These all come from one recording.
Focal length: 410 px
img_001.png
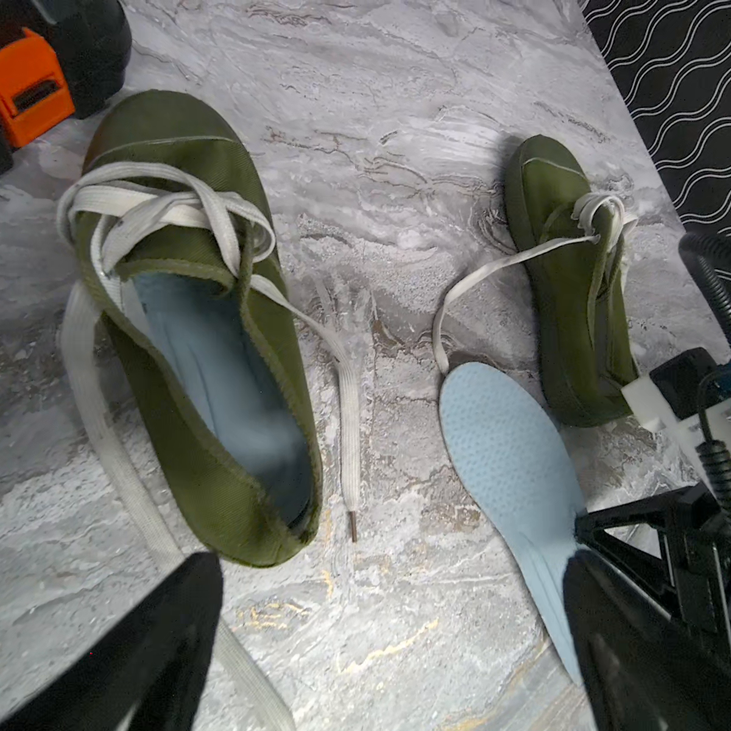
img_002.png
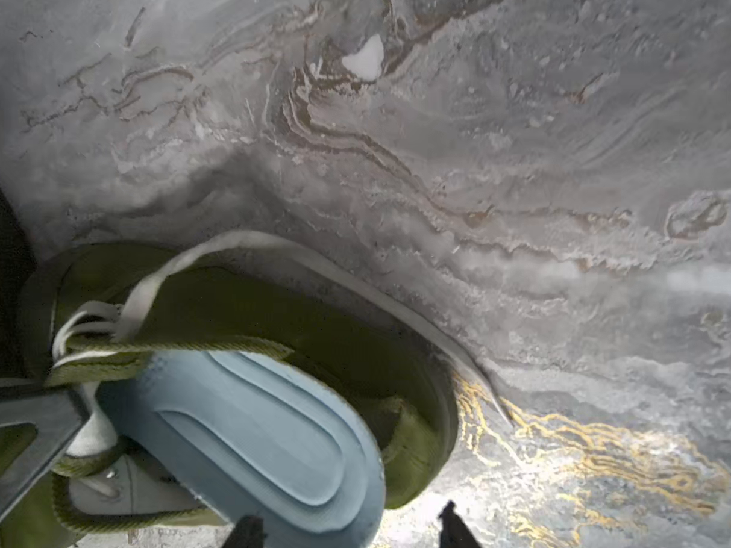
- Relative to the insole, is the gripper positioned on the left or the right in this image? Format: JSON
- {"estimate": "right"}
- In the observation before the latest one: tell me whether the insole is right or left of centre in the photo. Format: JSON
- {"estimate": "right"}
